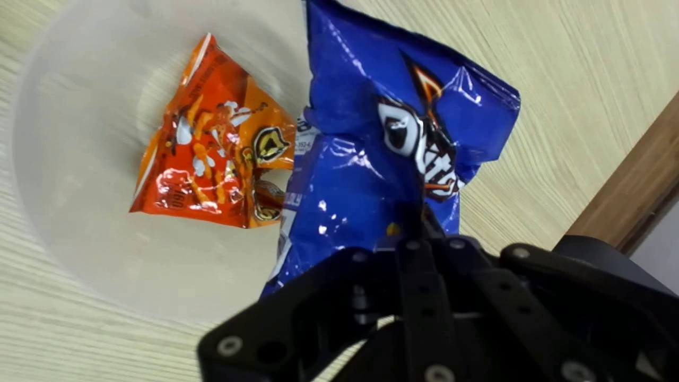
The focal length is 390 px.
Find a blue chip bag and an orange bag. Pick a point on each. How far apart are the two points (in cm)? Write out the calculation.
Blue chip bag: pixel (360, 174), depth ≈ 15.5 cm
Orange bag: pixel (212, 154), depth ≈ 23.5 cm
Offset across the image ≈ 8.7 cm
Depth offset = 23.5 − 15.5 = 8.0 cm
Total distance = √(offset across the image² + depth offset²) = √(8.7² + 8.0²) = 11.8 cm
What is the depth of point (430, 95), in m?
0.143
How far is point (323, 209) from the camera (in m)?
0.156
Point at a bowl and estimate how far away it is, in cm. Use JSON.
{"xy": [79, 239], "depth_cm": 26.4}
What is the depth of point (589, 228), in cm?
216.6
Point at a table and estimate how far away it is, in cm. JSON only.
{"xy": [562, 106], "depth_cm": 44.9}
